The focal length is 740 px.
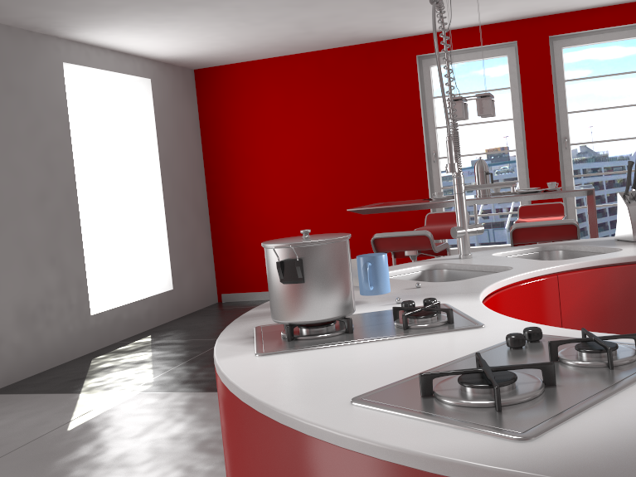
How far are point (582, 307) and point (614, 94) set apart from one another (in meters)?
5.26

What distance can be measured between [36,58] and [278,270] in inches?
199

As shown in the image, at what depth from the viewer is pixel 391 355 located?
1.30 metres

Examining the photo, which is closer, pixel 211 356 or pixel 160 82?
pixel 211 356

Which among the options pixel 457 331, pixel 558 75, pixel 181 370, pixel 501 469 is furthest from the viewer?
pixel 558 75

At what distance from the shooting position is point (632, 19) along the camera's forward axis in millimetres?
6599

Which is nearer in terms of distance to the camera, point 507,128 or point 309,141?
point 507,128

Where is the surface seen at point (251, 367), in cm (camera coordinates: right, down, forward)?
(-12, 23, 133)

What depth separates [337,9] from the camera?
5.91 metres

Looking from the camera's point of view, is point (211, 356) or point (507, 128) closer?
point (211, 356)

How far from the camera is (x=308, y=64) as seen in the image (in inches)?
303

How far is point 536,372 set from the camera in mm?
1078

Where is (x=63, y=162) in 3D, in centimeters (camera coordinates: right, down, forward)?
(-205, -62, 604)

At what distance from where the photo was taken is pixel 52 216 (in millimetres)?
5888

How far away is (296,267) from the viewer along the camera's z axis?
57.1 inches

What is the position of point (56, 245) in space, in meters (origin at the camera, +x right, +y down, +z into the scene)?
(-2.05, 0.05, 5.91)

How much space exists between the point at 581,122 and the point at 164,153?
4.14 meters

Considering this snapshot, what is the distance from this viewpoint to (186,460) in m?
3.44

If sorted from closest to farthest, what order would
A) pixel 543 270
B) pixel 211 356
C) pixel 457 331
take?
pixel 457 331 < pixel 543 270 < pixel 211 356

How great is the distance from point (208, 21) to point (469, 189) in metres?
4.00

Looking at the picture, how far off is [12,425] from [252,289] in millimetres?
4015

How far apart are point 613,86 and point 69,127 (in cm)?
493

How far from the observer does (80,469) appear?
3.48 m
